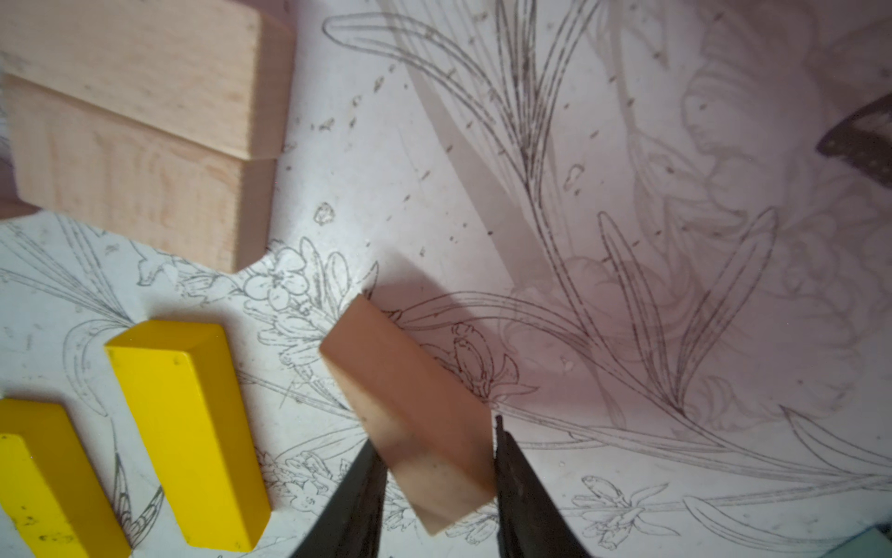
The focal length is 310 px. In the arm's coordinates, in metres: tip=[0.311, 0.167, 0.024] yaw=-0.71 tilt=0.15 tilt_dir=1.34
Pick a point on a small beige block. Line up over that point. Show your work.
Small beige block: pixel (425, 419)
Where the gripper would land: (440, 452)
Gap right in the picture: about -0.003 m
Gap up in the picture: about 0.019 m
Picture right, in the arm's axes = (cos(yaw), sin(yaw)) = (cos(-0.71), sin(-0.71)) = (0.758, -0.652)
Picture up, in the arm's axes = (-sin(yaw), cos(yaw)) = (0.652, 0.758)
Move = gap right * picture right + gap up * picture up = -0.003 * (0.758, -0.652) + 0.019 * (0.652, 0.758) = (0.010, 0.016) m
New position = tip + move = (0.311, 0.167) + (0.010, 0.016) = (0.321, 0.183) m
Length of the move = sqrt(0.010^2 + 0.016^2) = 0.019 m
Lined up before the move (within 0.02 m)? 0.019 < 0.02, so yes
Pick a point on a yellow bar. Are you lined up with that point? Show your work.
Yellow bar: pixel (172, 361)
Where the gripper would land: (440, 452)
Gap right in the picture: about -0.083 m
Gap up in the picture: about 0.024 m
Picture right, in the arm's axes = (cos(yaw), sin(yaw)) = (cos(-0.71), sin(-0.71)) = (0.758, -0.652)
Picture up, in the arm's axes = (-sin(yaw), cos(yaw)) = (0.652, 0.758)
Move = gap right * picture right + gap up * picture up = -0.083 * (0.758, -0.652) + 0.024 * (0.652, 0.758) = (-0.047, 0.072) m
New position = tip + move = (0.311, 0.167) + (-0.047, 0.072) = (0.264, 0.239) m
Length of the move = sqrt((-0.047)^2 + 0.072^2) = 0.086 m
Lined up (within 0.02 m)? 0.086 >= 0.02, so no
